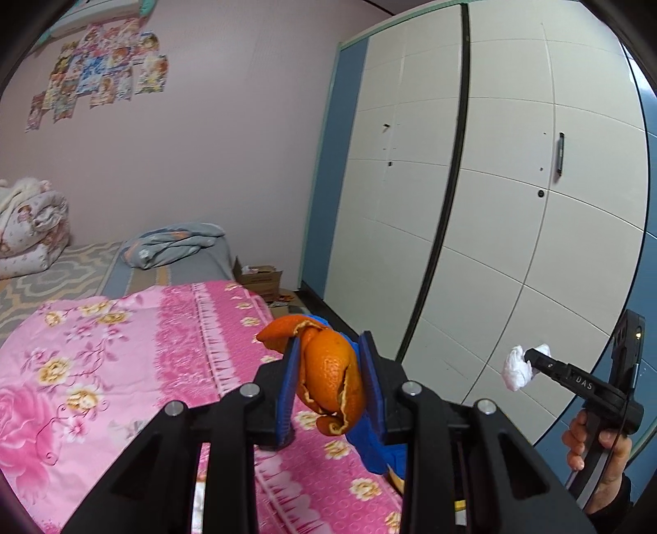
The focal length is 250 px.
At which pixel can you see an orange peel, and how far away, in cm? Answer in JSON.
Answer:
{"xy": [333, 378], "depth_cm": 10.0}

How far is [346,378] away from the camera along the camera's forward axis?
0.331 ft

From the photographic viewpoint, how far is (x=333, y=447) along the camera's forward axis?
0.364m

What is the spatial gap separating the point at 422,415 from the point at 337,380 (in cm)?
4.5

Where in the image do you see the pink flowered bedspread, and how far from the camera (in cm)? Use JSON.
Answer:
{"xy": [123, 370], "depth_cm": 38.4}

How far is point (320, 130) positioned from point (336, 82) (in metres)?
0.406

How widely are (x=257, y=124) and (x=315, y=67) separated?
64.9 cm

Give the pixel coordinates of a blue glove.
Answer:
[370, 444]

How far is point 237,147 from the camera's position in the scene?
4.648 feet

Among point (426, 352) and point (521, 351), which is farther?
point (426, 352)

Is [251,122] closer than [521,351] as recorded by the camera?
No

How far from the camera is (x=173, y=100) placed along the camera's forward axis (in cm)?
105.5

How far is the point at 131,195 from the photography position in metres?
1.184

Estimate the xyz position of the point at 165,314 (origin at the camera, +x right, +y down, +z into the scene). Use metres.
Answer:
(-0.465, 0.098, 0.605)

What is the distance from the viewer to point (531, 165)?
0.546 metres

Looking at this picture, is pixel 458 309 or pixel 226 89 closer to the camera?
pixel 458 309

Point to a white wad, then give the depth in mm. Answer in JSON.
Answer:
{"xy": [518, 369], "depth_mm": 201}

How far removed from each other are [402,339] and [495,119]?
1024 mm

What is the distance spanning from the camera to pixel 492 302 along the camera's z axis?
73.5 centimetres

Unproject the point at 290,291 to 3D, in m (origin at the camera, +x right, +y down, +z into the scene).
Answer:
(-0.301, 0.099, 2.001)

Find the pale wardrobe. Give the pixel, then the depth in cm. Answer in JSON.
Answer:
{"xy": [513, 185], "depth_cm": 62.0}

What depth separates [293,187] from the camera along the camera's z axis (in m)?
1.722
